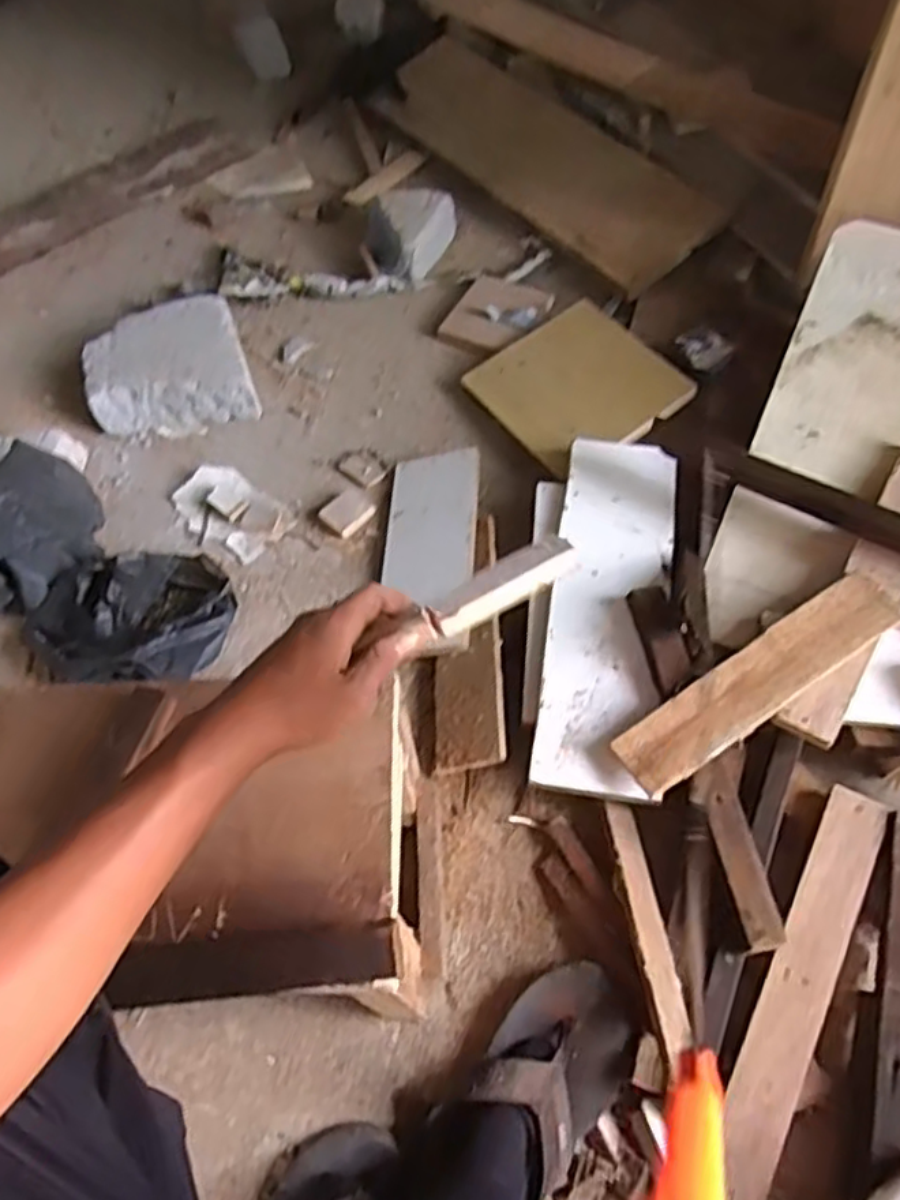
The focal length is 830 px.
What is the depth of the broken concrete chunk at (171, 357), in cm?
108.4
